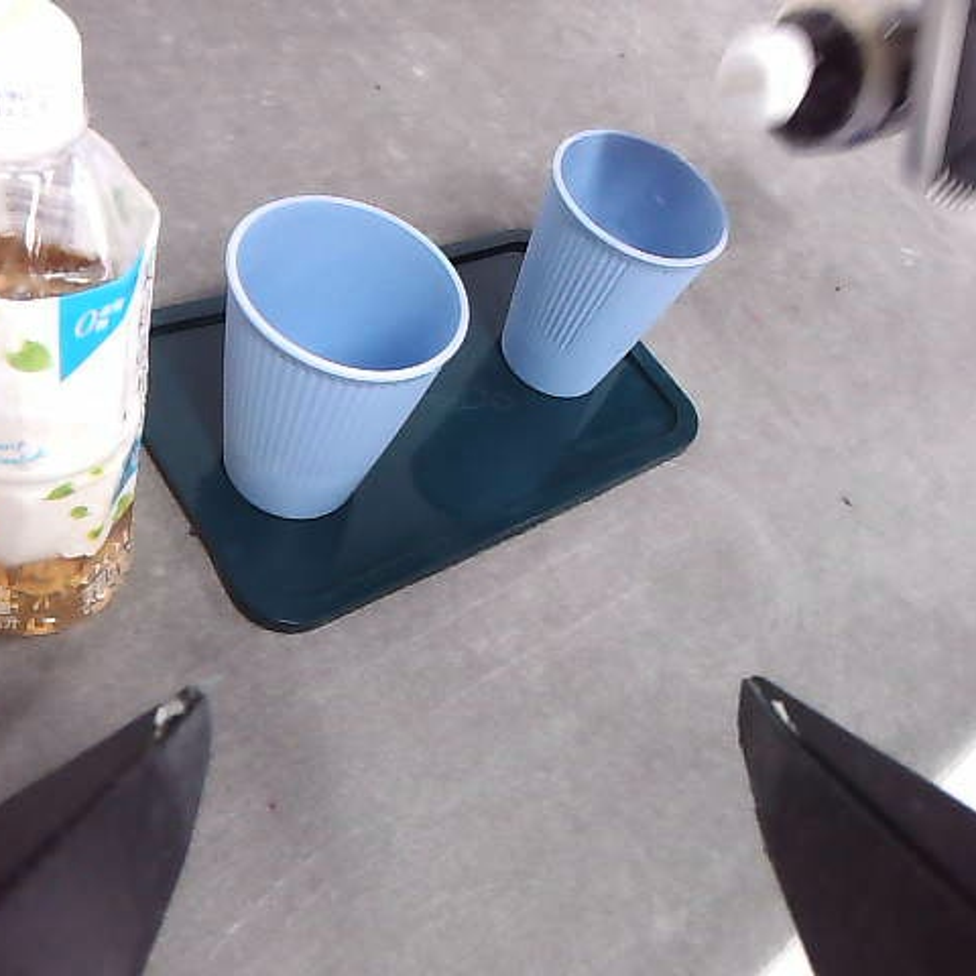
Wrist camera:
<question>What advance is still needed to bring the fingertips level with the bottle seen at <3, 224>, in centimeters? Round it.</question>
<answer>9 centimeters</answer>
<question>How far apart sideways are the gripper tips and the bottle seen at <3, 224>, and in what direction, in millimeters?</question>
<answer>99 millimeters to the left</answer>
